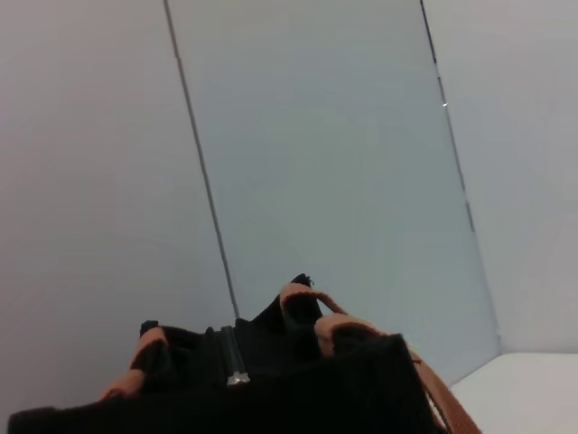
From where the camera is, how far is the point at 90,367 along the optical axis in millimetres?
404

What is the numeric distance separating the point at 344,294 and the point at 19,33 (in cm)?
38.0

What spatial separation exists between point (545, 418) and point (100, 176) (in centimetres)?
46.4

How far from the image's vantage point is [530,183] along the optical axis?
69.9 centimetres

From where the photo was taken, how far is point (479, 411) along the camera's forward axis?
1.904ft

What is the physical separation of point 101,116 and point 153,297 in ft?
0.49

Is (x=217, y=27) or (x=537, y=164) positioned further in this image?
(x=537, y=164)

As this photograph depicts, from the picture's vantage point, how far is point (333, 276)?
57.6 centimetres

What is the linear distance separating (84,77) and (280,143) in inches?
7.78

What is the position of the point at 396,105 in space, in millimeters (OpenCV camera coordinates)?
(141, -142, 686)

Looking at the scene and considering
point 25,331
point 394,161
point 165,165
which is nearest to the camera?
point 25,331

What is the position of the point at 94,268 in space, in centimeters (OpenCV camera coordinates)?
(-14.2, 3.7, 41.6)

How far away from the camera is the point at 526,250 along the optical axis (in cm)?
71.4

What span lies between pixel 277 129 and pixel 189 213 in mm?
139

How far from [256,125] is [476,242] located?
38.1 cm

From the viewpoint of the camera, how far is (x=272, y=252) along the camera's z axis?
528 millimetres

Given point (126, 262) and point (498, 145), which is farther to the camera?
point (498, 145)

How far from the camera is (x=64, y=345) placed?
395 millimetres

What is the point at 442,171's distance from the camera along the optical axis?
729mm

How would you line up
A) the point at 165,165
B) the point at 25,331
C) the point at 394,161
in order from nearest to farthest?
the point at 25,331 < the point at 165,165 < the point at 394,161

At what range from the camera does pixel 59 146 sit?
413mm

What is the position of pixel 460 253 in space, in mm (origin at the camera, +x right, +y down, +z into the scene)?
(233, 45, 729)

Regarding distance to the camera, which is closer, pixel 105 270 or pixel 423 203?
pixel 105 270
